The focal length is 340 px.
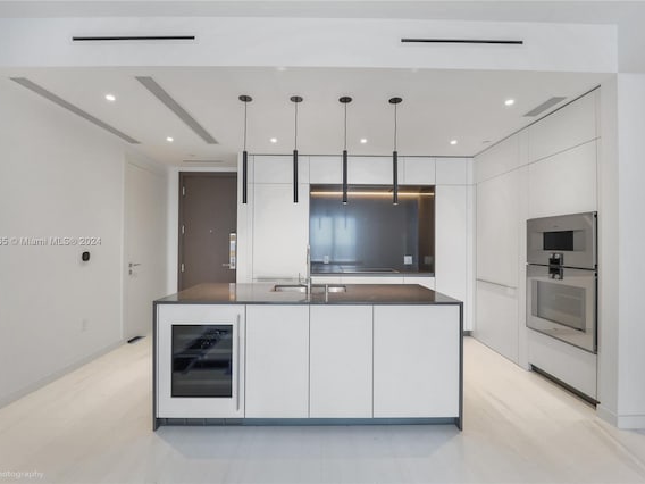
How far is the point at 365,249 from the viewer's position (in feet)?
17.6

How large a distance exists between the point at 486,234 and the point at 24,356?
4.95 meters

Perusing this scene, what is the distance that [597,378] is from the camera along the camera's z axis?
2.68 meters

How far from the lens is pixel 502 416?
8.61 ft

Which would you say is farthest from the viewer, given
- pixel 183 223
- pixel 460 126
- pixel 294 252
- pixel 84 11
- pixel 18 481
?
pixel 183 223

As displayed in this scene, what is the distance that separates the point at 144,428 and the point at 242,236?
2.69 metres

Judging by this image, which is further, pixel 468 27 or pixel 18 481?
pixel 468 27

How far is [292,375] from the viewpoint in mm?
2400

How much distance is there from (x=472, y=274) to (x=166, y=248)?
15.4 feet

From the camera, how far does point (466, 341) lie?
467cm

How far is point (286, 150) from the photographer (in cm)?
453

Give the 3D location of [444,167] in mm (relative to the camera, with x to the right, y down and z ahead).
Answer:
(1681, -1026, 4776)

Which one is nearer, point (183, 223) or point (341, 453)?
point (341, 453)

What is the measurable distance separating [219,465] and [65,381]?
2.15m

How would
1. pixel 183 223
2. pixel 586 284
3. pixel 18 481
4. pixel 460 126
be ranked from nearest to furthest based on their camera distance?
pixel 18 481 < pixel 586 284 < pixel 460 126 < pixel 183 223

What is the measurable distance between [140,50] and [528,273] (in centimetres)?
388

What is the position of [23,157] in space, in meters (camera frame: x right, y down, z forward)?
(-2.50, -0.71, 2.85)

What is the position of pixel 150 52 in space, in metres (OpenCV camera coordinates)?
(-1.16, -1.28, 2.32)

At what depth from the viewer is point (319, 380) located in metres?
2.41

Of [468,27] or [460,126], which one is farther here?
[460,126]

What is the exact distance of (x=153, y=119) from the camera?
337cm

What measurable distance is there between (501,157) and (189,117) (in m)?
3.46

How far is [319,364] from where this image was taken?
7.91 feet
